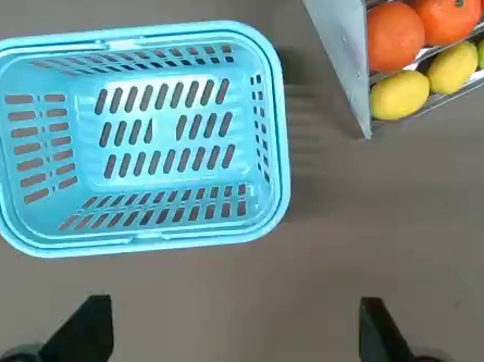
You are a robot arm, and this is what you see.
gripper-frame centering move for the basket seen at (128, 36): Left 12.9 centimetres, then up 14.7 centimetres
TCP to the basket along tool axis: 28.4 centimetres
